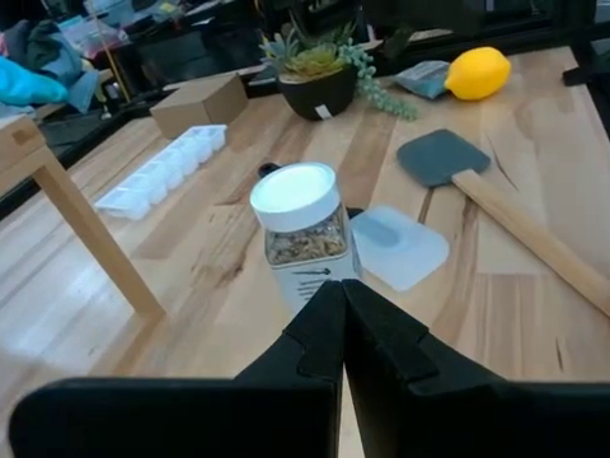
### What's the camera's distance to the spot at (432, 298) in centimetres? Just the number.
26.0

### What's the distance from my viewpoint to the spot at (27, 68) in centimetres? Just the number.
127.2

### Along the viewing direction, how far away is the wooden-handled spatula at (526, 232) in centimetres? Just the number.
27.3

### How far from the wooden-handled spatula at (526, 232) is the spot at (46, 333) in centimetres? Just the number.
38.2

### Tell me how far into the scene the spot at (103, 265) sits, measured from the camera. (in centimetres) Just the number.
28.6

